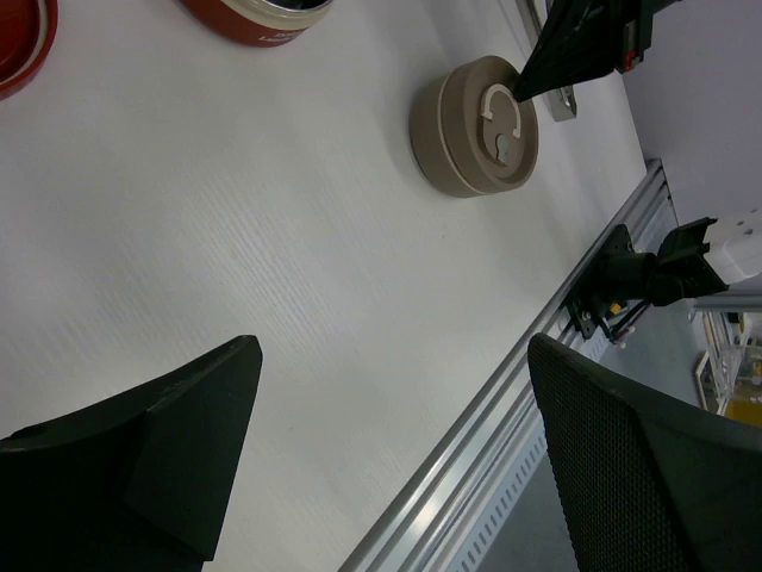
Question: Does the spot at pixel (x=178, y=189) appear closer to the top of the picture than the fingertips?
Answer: Yes.

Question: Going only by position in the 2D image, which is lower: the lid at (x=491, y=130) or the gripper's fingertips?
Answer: In the 2D image, the gripper's fingertips appear lower than the lid at (x=491, y=130).

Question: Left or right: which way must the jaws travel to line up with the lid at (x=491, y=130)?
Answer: The answer is right.

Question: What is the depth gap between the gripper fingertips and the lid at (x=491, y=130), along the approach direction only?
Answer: About 0.274 metres, forward only.

